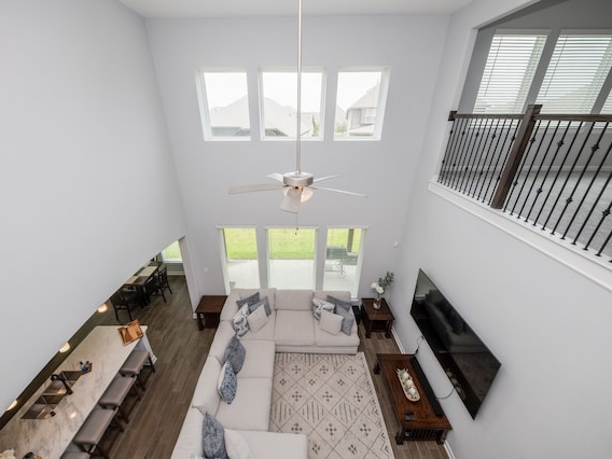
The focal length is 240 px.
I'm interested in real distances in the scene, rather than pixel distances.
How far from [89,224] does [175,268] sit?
16.3 ft

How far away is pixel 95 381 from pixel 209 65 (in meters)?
5.34

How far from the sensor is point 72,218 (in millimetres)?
2578

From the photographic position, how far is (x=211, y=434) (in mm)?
2812

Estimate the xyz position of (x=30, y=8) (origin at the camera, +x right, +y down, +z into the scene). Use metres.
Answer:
(-2.63, -2.11, 2.12)

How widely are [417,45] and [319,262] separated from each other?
448 cm

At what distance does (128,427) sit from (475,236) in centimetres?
581

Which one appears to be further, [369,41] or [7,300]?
[369,41]

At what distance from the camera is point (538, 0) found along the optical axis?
8.69ft

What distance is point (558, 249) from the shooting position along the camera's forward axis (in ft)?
7.58

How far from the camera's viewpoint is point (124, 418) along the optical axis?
11.9ft

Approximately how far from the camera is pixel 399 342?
211 inches

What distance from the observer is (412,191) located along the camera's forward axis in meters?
5.20

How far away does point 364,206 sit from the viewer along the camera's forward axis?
17.5 feet

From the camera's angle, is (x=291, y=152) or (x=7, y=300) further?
(x=291, y=152)

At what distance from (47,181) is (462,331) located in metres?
5.19

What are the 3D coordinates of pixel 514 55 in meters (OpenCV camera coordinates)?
(3.28, -2.77, 4.08)

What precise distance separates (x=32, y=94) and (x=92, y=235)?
1541 millimetres

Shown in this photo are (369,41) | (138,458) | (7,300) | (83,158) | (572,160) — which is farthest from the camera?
(572,160)

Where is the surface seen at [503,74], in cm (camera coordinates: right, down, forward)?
(320, -253, 418)

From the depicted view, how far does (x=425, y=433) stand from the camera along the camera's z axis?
3.70 m

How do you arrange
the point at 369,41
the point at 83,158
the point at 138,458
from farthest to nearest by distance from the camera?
the point at 369,41, the point at 138,458, the point at 83,158
